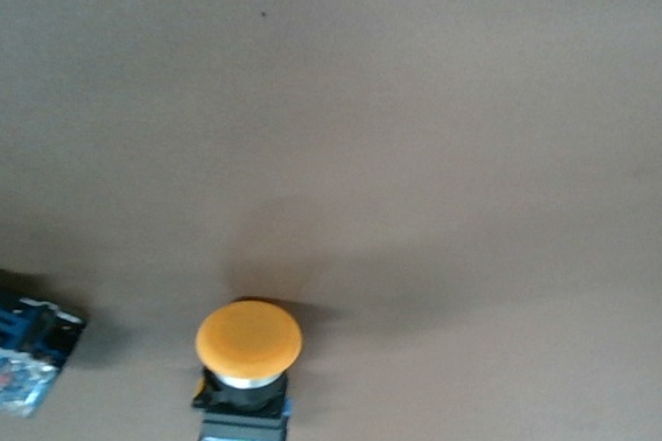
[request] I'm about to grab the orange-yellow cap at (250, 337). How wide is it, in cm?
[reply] ~3.9 cm.
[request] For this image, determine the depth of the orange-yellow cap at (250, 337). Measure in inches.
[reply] ~7.9 in.
